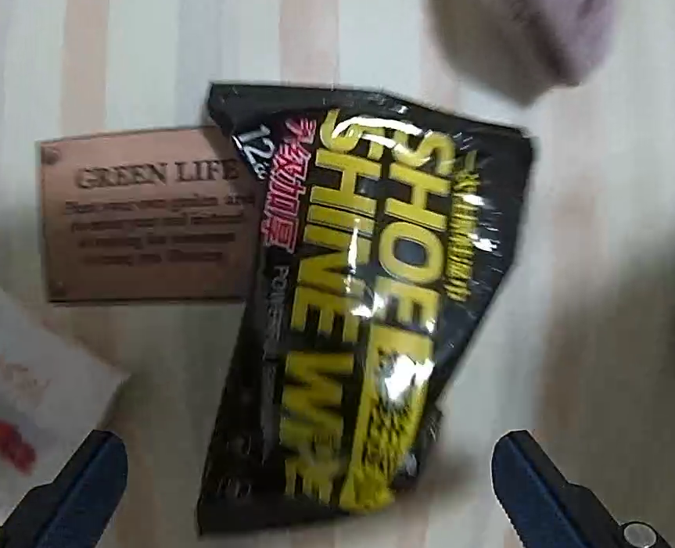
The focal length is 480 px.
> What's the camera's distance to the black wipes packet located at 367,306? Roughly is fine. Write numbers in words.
Four inches
